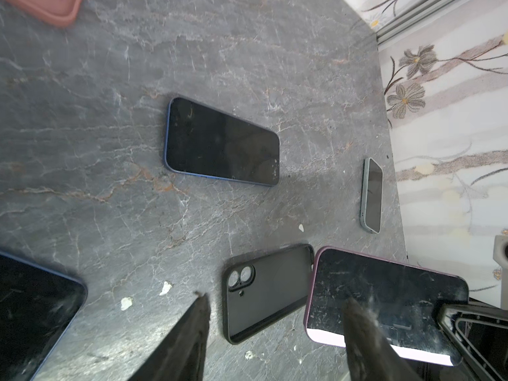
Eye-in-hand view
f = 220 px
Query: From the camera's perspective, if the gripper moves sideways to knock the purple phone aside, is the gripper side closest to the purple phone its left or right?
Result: right
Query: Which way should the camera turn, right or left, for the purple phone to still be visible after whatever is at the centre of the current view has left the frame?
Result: right
